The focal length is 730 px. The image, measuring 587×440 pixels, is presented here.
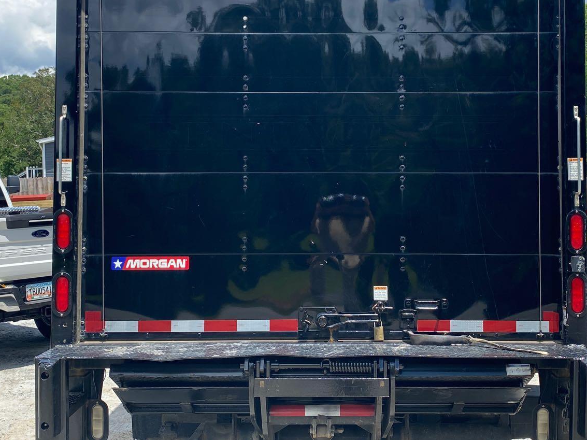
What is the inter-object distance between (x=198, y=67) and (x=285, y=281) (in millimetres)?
1276

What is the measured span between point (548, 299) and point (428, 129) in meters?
1.15

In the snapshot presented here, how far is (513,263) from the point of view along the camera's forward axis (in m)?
4.01

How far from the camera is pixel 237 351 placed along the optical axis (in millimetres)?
3825

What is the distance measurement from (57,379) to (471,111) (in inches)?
101

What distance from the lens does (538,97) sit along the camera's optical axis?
3.91 metres

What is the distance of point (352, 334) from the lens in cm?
406

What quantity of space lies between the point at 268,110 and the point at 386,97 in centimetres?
65

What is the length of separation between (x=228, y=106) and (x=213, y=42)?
363 millimetres

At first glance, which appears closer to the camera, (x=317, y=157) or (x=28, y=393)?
(x=317, y=157)

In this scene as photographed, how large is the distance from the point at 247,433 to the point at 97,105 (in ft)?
6.43

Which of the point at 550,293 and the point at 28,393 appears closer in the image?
the point at 550,293

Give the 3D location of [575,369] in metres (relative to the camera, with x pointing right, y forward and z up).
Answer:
(1.41, 3.65, -0.74)

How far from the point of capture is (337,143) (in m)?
4.01

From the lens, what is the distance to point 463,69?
3.93m

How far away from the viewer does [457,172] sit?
3984mm

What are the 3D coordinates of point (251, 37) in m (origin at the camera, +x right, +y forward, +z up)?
(-0.23, 4.00, 1.01)

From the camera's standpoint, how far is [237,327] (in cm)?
415

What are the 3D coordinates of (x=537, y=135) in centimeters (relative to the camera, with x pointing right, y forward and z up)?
(134, 393, 46)

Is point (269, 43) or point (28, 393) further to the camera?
point (28, 393)

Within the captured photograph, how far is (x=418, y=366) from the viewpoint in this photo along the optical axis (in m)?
3.75
